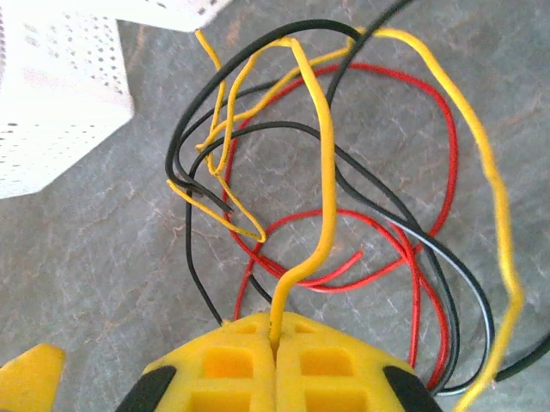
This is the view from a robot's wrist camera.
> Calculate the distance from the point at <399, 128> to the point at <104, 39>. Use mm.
That's roughly 254 mm.
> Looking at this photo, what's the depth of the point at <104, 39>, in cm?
Looks like 27.9 cm.
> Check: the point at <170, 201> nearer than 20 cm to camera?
nope
